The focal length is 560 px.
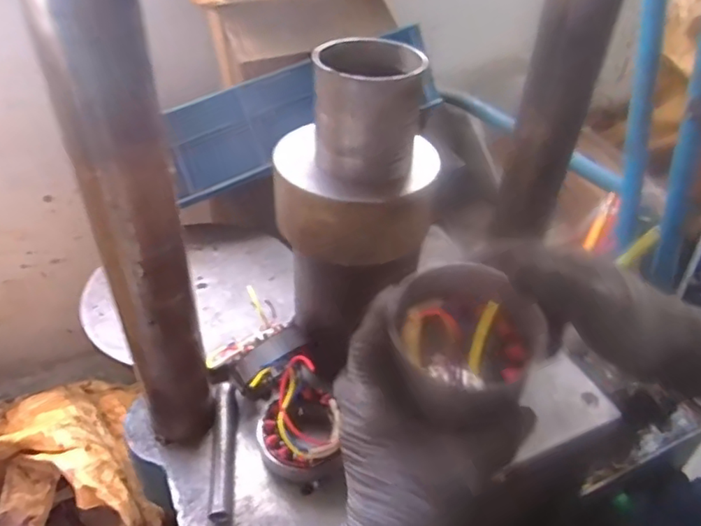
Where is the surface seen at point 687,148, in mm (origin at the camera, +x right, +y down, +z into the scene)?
(370, -126, 615)

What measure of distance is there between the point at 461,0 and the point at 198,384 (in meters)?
0.92

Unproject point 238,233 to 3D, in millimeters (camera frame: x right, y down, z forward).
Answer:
(-158, -42, 793)

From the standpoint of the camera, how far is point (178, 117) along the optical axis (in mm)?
705

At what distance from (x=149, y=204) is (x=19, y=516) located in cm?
62.3

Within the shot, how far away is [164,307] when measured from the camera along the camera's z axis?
45.4 cm

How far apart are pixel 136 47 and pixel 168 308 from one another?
0.680ft

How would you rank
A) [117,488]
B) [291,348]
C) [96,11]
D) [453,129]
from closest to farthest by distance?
[96,11], [291,348], [117,488], [453,129]

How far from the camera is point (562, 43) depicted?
0.49 metres

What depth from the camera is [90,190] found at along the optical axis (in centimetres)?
37.8

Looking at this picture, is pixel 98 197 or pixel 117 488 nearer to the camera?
pixel 98 197

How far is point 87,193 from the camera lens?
1.250 feet

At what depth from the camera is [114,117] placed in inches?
13.89

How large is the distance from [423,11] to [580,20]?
0.73 metres

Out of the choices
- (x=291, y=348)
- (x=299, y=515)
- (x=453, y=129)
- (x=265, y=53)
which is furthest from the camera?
(x=453, y=129)

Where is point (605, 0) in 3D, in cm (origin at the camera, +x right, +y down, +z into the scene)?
(21.0, -21.6, 46.0)

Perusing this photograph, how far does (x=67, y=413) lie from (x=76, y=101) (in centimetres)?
57.1

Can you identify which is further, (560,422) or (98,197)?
(560,422)

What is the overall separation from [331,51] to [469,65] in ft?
2.70

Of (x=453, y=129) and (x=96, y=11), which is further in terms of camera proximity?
(x=453, y=129)

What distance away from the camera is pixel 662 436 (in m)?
0.81

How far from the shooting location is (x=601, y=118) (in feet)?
4.28

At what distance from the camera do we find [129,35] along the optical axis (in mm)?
328
